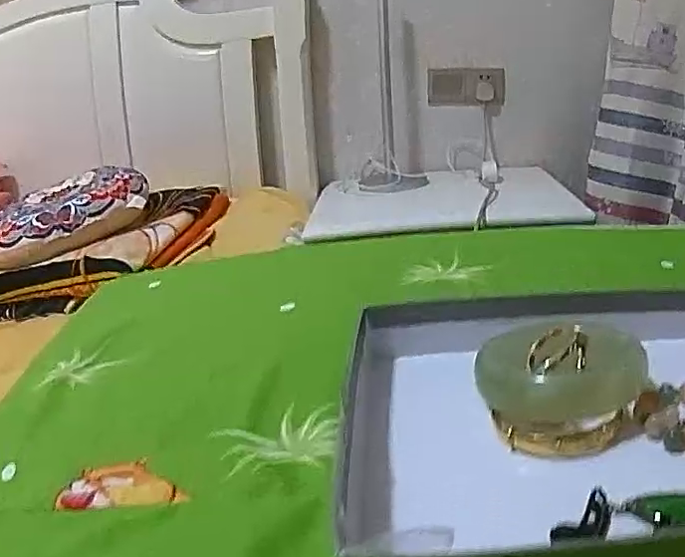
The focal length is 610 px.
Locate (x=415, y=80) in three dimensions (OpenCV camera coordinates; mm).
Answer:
(142, -457, 1361)

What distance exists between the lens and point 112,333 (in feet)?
1.361

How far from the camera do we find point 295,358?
338 millimetres

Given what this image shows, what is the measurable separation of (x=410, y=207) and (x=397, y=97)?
0.357 meters

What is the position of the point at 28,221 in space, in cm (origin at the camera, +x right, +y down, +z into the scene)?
(-57.9, -13.4, 102.1)

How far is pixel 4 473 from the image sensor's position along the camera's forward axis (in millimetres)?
281

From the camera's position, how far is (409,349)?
0.314 m

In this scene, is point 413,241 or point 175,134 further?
point 175,134

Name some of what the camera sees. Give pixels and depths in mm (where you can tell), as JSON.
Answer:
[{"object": "green cartoon cloth", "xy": [221, 473], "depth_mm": 253}, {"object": "green pendant", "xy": [674, 511]}, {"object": "white nightstand", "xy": [450, 199], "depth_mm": 1182}, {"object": "pillow", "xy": [62, 214], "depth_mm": 1031}, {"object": "jade box", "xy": [562, 384], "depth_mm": 227}]

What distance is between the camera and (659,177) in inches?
39.87

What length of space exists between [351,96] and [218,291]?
1.026 metres

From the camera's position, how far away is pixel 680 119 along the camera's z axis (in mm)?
979

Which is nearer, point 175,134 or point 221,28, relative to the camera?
point 221,28

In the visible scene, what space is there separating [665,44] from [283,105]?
0.799 metres

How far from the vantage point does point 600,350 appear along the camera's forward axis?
0.790 ft

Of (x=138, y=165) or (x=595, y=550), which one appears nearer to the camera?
(x=595, y=550)

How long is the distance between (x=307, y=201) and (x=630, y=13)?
786 millimetres

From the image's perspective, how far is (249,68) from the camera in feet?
4.364
